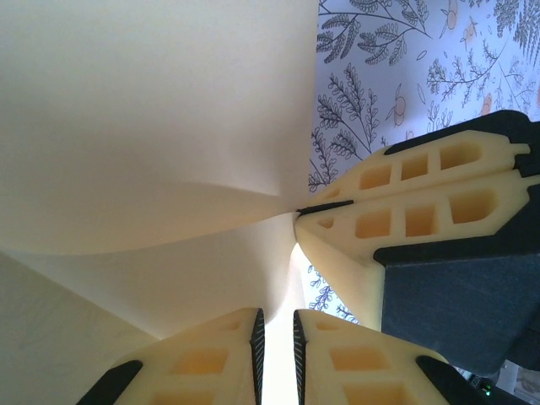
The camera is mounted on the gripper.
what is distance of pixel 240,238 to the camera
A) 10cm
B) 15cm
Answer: A) 10cm
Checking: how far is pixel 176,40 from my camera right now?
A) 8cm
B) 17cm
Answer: A) 8cm
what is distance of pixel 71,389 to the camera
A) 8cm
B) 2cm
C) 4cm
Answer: A) 8cm
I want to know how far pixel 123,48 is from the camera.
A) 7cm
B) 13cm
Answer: A) 7cm
